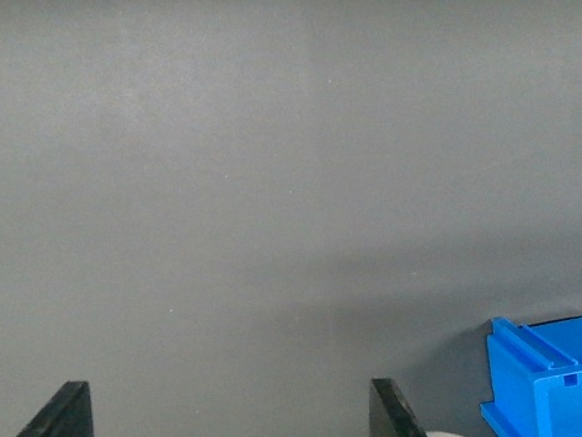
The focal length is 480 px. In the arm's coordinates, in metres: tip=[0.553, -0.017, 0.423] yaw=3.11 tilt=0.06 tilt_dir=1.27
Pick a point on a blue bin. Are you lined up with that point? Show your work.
Blue bin: pixel (571, 379)
Where the gripper would land: (259, 230)
Gap right in the image ≈ 0.302 m
Gap up in the image ≈ -0.130 m
Image right, in the arm's axes = (cos(yaw), sin(yaw)) = (cos(3.11), sin(3.11)) = (-1.000, 0.032)
Image up, in the arm's axes = (-sin(yaw), cos(yaw)) = (-0.032, -1.000)
Move = gap right * image right + gap up * image up = 0.302 * (-1.000, 0.032) + (-0.130) * (-0.032, -1.000) = (-0.298, 0.140) m
New position = tip + move = (0.553, -0.017) + (-0.298, 0.140) = (0.255, 0.123) m
Length of the move = sqrt((-0.298)^2 + 0.140^2) = 0.329 m
Lined up (within 0.02 m)? 0.329 >= 0.02, so no
